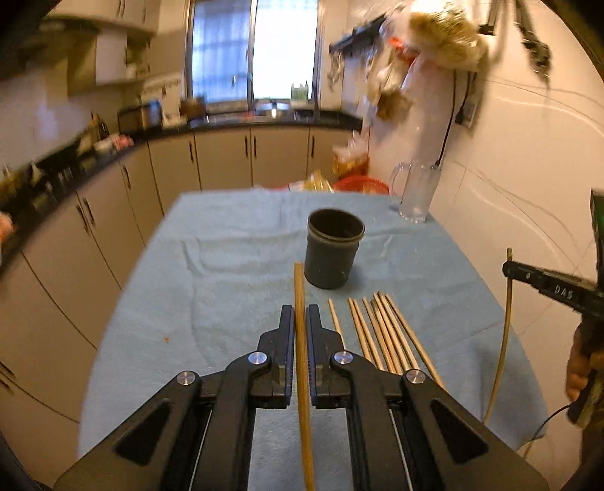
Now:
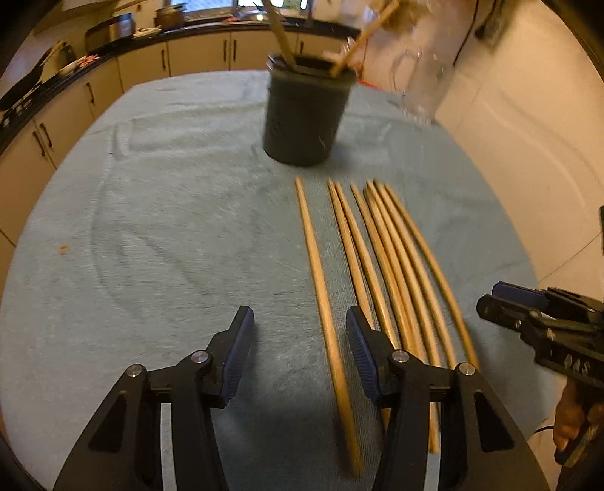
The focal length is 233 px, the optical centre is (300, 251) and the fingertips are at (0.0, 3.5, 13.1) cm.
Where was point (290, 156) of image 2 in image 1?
[323, 284]
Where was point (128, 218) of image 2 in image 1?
[222, 325]
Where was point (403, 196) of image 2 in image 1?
[397, 300]
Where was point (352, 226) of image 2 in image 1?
[364, 326]
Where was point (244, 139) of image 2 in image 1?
[290, 268]
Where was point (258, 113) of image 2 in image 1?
[295, 241]
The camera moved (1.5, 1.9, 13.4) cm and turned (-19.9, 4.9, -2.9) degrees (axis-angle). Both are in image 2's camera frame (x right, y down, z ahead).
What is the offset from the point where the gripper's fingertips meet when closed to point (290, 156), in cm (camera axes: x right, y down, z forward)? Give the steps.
In image 1: (323, 284)
Lens distortion: too large to triangulate
Estimated depth ≈ 20.9 cm
Right of the camera ≈ -1.0 cm
Down from the camera ≈ -9.1 cm
Offset = (right, down, depth) - fingertips = (-1.0, -9.1, 20.9) - (0.0, 3.5, 13.1) = (-1.0, -12.6, 7.8) cm
If I closed now, would that point be between the fingertips? no
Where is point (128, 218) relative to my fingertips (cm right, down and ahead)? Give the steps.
In image 1: (222, 325)
Lens distortion: too large to triangulate
Estimated depth ≈ 15.7 cm
Right of the camera ≈ -14.6 cm
Down from the camera ≈ -2.8 cm
Offset = (right, down, depth) - fingertips = (-14.6, -2.8, 15.7) - (0.0, 3.5, 13.1) = (-14.6, -6.3, 2.6) cm
If I closed now, would that point be between the fingertips? no
